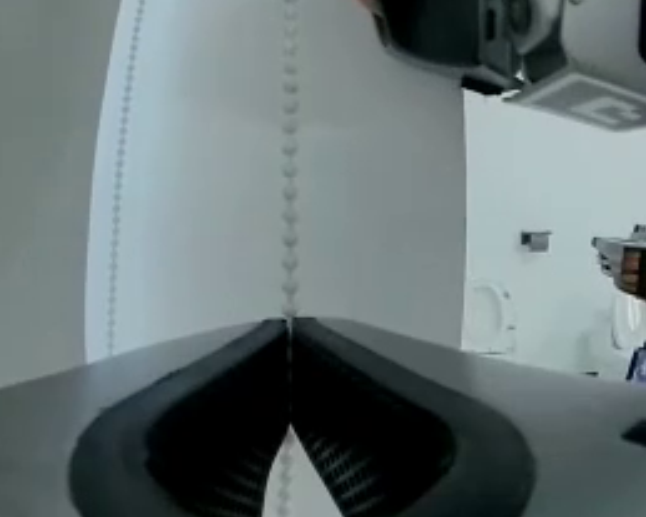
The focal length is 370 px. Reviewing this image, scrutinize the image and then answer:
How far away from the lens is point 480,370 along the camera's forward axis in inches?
3.20

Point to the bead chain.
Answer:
(290, 123)

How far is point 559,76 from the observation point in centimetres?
12.4

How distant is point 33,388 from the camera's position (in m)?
0.069

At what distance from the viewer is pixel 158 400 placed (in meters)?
0.071

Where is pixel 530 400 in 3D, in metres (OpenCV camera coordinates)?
(0.038, 0.028, 0.070)

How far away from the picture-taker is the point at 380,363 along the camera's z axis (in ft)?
0.282

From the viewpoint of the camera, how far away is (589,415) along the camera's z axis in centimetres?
5.9

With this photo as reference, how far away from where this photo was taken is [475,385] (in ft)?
0.250

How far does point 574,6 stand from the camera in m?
0.108

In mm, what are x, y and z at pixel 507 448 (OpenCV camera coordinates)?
(29, 32, 60)
